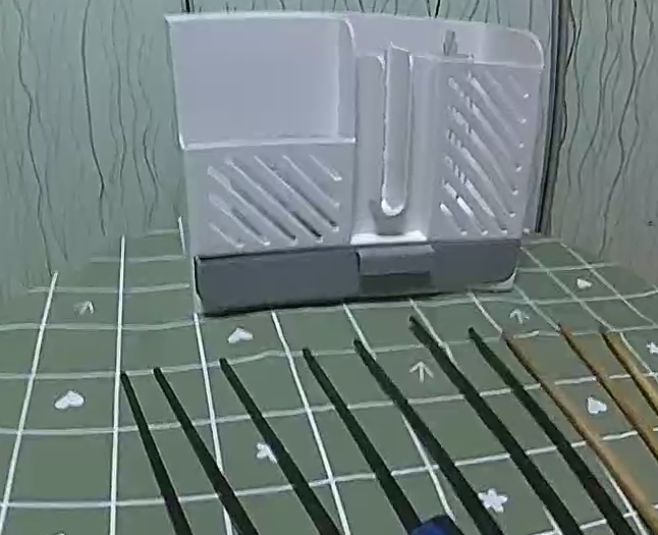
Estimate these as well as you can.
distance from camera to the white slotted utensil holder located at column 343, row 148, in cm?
37.4 cm from the camera.
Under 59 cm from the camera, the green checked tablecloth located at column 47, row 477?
Yes.
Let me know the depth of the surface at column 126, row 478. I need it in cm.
Somewhere near 25.5 cm.
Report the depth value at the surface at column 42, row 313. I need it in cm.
I'd estimate 37.2 cm.
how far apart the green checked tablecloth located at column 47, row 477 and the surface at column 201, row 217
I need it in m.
Estimated: 0.178 m.
